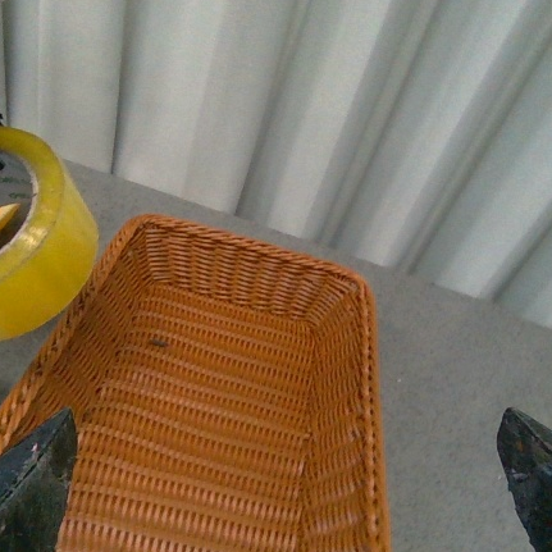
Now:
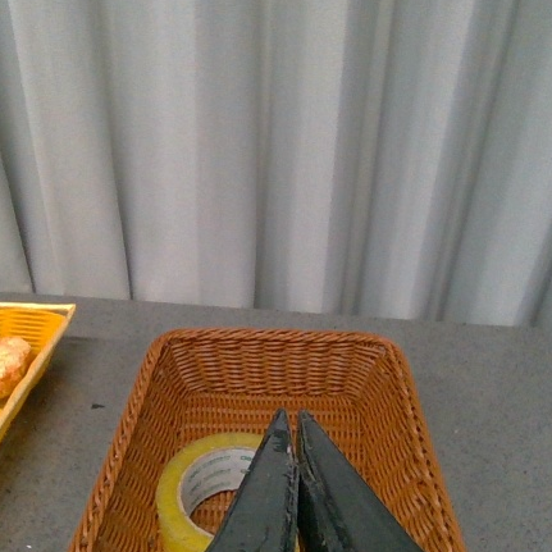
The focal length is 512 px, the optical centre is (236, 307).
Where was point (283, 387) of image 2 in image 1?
[248, 299]
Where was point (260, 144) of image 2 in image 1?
[288, 41]
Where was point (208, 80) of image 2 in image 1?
out of view
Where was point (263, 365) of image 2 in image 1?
[233, 272]
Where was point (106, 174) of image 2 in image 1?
[115, 28]
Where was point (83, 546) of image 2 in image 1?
[20, 401]
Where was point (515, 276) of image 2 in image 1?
[495, 250]
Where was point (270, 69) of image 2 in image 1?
out of view
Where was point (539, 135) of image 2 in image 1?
out of view
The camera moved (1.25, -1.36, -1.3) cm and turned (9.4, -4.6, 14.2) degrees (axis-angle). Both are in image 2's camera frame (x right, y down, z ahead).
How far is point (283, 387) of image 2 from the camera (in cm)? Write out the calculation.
Same point in image 1: (248, 299)
Lens distortion: small
Corrected for the turn = (248, 299) rotated by (-9.4, 4.6, -14.2) degrees = (297, 375)
Parallax in x = 297 - 283 = 14 px
Pixels from centre = 297 - 236 = 61 px
Depth = (focal length * move right - pixels from centre * move ahead) / parallax = (512 * 1.25 - 61 * (-1.3)) / 14 = (640 - (-79.3)) / 14 = 719.3 / 14 = 51.4 cm
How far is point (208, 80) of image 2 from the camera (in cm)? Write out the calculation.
Same point in image 1: out of view, so can't triangulate
Estimated depth ≈ 54.0 cm
